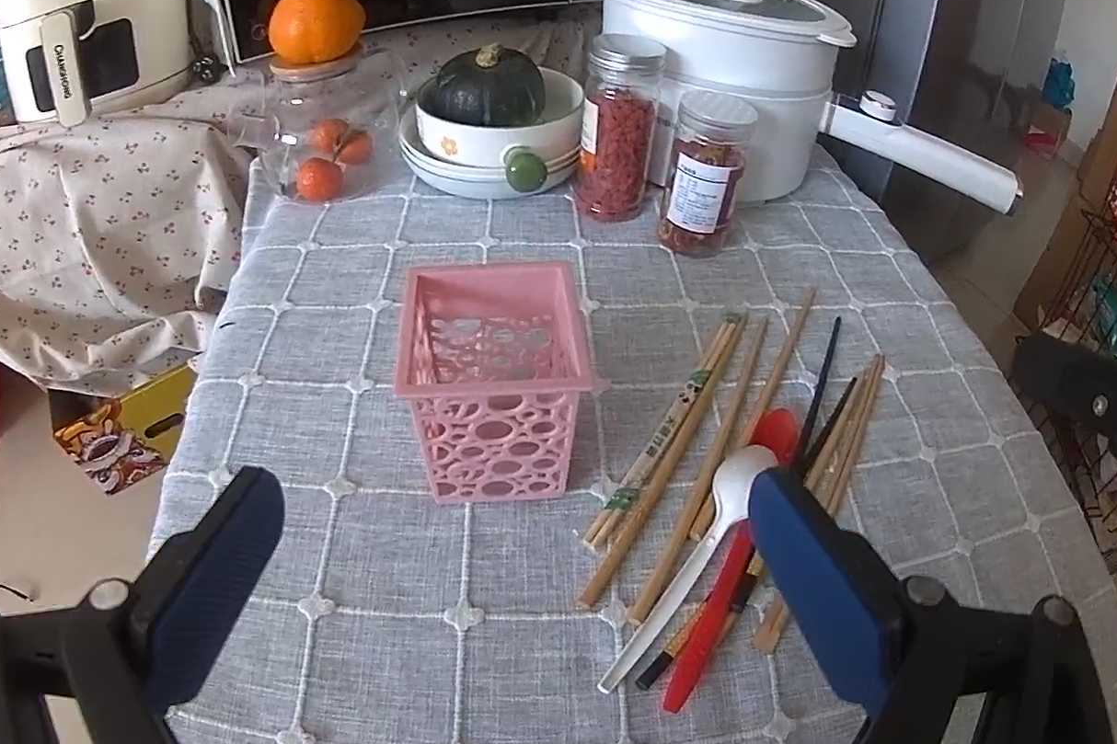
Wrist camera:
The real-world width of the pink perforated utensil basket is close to 3.0 inches.
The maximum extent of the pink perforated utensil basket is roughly 4.6 inches.
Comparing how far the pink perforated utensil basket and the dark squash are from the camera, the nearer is the pink perforated utensil basket.
